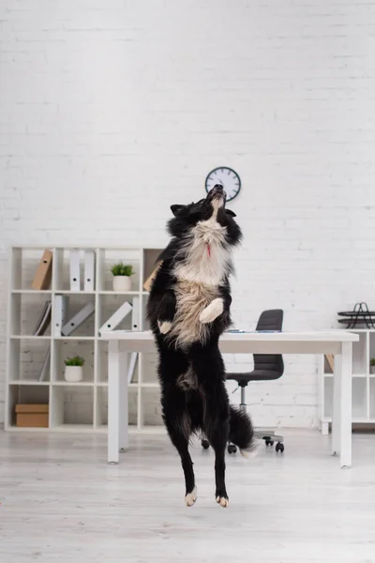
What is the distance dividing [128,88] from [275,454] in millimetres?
3465

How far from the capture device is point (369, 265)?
6.31m

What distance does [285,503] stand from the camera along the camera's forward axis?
3.37m

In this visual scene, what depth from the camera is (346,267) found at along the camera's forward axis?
6.31 metres

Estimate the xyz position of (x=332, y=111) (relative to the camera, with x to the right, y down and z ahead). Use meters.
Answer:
(1.27, -1.49, 6.39)

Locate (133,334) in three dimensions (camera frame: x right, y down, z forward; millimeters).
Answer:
(-325, 319, 4398)

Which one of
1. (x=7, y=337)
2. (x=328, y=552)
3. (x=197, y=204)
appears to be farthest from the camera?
(x=7, y=337)

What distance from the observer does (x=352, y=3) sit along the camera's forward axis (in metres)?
6.41

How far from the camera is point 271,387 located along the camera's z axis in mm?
6266

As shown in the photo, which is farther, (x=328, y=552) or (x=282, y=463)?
(x=282, y=463)

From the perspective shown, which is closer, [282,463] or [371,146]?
[282,463]

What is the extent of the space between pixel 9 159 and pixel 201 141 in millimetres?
1703

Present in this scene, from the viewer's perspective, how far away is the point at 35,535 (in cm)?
279

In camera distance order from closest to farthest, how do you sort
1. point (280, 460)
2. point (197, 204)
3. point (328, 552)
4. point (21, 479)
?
1. point (328, 552)
2. point (197, 204)
3. point (21, 479)
4. point (280, 460)

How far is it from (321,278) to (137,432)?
204 centimetres

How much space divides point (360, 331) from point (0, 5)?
427cm

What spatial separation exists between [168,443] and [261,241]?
6.50ft

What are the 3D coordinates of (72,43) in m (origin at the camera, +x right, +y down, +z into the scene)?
(-1.02, -2.12, 6.51)

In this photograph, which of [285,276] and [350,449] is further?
[285,276]

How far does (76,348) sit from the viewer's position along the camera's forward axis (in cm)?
637

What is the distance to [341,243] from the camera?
6328mm

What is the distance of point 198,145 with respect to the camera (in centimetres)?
641

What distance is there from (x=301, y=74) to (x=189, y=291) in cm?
392
